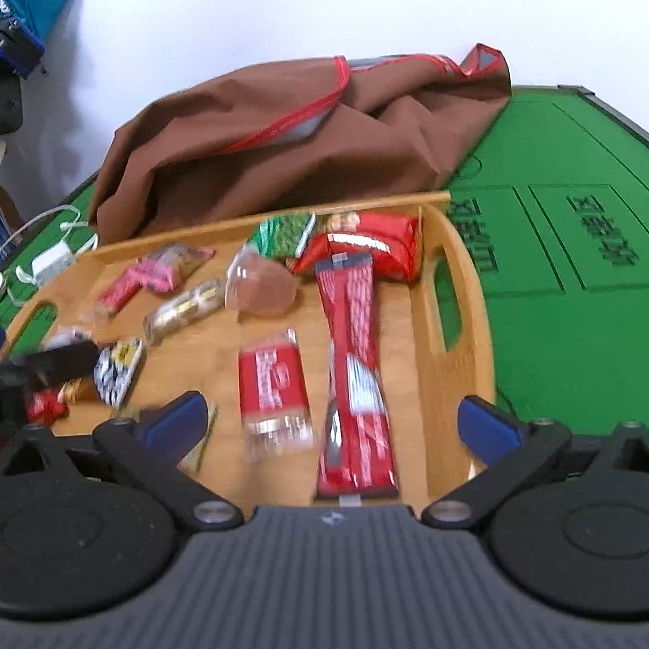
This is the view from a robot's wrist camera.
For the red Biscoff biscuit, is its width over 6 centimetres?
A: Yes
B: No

B

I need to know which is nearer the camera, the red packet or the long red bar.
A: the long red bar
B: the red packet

A

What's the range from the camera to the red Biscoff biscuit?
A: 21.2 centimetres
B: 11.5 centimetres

A

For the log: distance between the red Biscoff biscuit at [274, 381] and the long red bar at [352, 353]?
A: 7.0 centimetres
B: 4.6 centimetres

B

